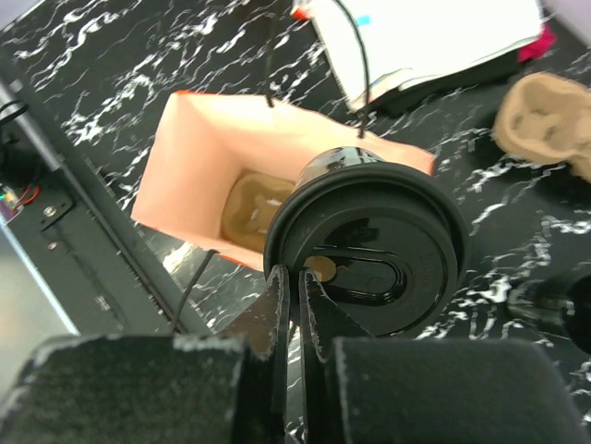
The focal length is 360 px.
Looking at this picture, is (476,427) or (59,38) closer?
(476,427)

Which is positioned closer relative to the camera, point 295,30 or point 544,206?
point 544,206

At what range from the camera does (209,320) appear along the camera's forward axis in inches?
20.80

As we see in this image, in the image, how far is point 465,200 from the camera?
0.520 metres

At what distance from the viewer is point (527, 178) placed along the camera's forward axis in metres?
0.517

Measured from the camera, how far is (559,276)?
404 millimetres

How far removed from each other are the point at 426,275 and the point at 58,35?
743 millimetres

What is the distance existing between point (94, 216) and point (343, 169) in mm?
540

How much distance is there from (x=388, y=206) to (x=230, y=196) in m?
0.391

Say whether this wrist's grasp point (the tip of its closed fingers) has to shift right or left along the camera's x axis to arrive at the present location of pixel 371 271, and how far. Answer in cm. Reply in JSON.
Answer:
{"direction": "right", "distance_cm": 3.2}

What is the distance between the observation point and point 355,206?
13.6 cm

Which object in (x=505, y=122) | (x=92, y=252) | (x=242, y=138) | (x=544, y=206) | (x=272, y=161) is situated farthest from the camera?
(x=92, y=252)

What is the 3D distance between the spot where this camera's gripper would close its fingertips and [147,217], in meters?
0.182

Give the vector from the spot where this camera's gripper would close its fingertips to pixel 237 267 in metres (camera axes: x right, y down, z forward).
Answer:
(-0.089, 0.042, 0.386)

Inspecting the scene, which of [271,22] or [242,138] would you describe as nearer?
[242,138]

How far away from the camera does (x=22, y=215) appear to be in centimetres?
56.8

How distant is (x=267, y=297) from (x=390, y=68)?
0.485 metres

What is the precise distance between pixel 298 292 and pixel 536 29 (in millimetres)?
552

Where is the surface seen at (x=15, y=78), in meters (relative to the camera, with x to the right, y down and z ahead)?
(-0.484, -0.251, 0.610)

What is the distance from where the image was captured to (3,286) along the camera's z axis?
0.562 meters

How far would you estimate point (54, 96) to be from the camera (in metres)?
0.598

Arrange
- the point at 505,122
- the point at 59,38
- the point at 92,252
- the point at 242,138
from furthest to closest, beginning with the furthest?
the point at 59,38 > the point at 92,252 > the point at 505,122 > the point at 242,138

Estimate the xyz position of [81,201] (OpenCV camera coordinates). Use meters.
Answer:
(-0.343, -0.039, 0.566)

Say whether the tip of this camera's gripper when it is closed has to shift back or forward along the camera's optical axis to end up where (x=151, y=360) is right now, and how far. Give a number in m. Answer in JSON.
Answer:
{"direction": "back", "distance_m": 0.117}

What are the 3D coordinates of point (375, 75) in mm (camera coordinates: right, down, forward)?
(109, -214, 514)

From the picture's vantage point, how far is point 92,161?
0.577 meters

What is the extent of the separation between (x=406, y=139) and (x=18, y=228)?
0.621 m
